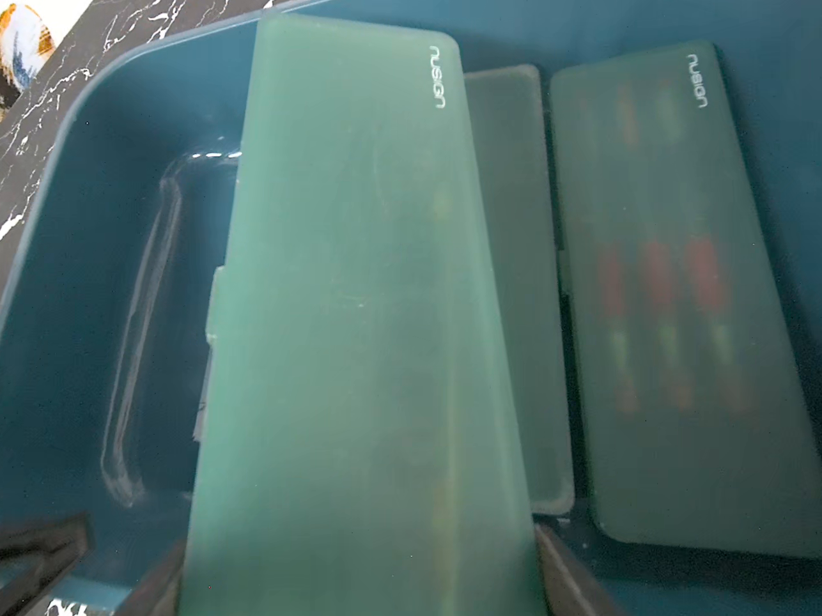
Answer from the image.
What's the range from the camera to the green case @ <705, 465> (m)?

Around 0.141 m

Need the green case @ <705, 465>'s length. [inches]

Around 7.2 in

